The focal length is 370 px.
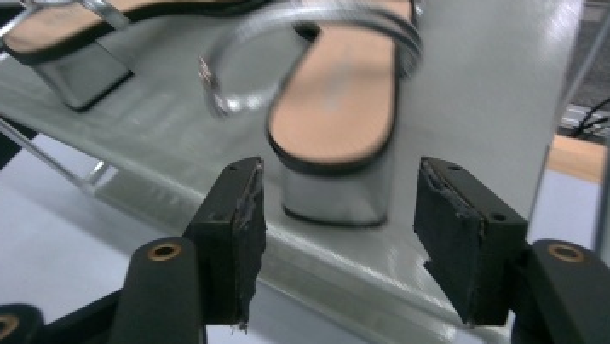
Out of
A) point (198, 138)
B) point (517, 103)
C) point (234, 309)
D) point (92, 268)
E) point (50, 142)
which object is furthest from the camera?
point (50, 142)

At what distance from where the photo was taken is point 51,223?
1.494ft

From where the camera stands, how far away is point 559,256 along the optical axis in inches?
2.62

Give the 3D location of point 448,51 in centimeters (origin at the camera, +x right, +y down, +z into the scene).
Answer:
(9.3, -7.7, 23.5)

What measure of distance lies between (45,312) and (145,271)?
0.432m

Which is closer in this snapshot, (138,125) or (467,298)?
(467,298)

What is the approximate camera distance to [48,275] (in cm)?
41.8

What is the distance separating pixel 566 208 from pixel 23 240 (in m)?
0.596

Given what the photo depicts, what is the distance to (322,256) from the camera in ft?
0.568

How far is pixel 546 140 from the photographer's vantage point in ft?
0.607

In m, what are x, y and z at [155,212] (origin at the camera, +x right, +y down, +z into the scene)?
(-0.171, 0.046, 0.429)

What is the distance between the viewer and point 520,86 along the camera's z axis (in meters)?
0.208

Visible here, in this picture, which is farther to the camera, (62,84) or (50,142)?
(50,142)

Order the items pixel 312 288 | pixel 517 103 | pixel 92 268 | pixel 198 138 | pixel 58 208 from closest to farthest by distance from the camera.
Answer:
pixel 517 103
pixel 198 138
pixel 312 288
pixel 92 268
pixel 58 208

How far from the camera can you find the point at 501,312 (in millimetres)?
75

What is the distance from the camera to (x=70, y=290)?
402 mm

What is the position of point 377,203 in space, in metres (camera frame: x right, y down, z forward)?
(0.033, 0.014, 0.169)

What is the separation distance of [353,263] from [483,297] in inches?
3.83

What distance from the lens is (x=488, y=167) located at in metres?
0.184

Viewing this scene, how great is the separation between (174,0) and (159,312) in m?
0.287

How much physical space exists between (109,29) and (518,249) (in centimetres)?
28.1

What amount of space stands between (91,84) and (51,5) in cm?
6.2

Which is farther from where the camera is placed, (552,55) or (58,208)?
(58,208)
